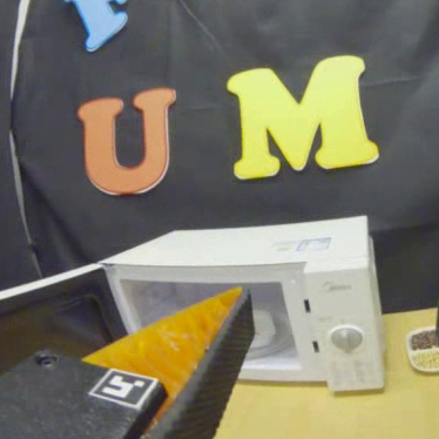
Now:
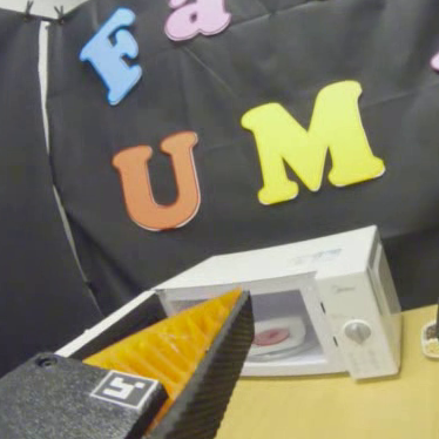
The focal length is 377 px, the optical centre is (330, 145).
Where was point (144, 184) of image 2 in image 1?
[109, 141]
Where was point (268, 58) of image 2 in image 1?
[267, 20]
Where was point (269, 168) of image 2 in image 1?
[250, 139]
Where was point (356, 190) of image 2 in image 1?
[343, 175]
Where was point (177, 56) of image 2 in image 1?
[169, 7]
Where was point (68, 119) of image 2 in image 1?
[39, 61]
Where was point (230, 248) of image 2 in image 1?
[196, 223]
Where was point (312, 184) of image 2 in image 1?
[296, 163]
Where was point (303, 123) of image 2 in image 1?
[295, 95]
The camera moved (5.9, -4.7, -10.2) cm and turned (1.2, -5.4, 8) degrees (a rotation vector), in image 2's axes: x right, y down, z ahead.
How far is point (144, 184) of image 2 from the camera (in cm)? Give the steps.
In image 1: (109, 141)
Lens distortion: too large to triangulate
Depth by eye ≈ 111.3 cm
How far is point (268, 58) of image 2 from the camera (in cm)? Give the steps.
In image 1: (267, 20)
Lens distortion: too large to triangulate
Depth by eye ≈ 106.5 cm
